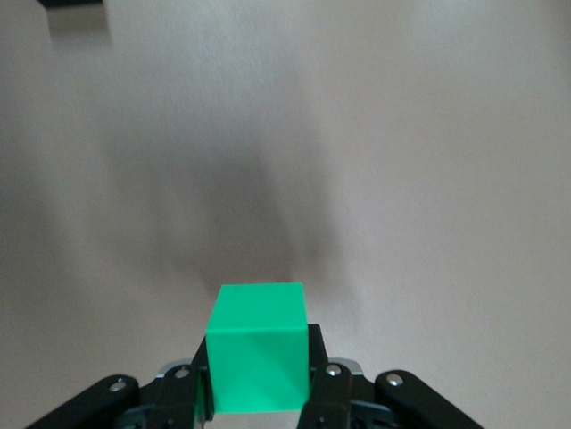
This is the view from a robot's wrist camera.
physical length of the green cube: 50 mm
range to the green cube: 120 mm
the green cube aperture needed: 35 mm
